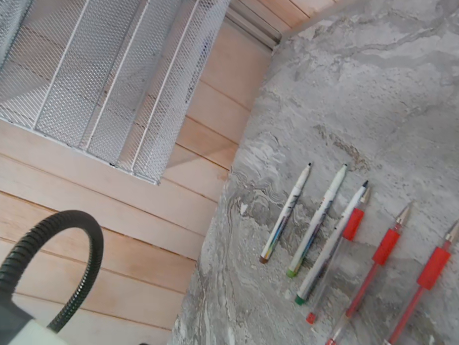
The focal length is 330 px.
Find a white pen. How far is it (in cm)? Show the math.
Pixel: (341, 174)
Edge pixels: (290, 277), (344, 164)
Span in the image = sqrt((344 - 290)**2 + (277 - 164)**2) = 125 px
Real span ~ 13.4 cm
Distance from the camera = focal length * real span / span in the image = 330 * 13.4 / 125 = 35.4 cm
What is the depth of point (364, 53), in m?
0.414
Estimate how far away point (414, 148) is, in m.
0.302
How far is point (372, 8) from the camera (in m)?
0.432
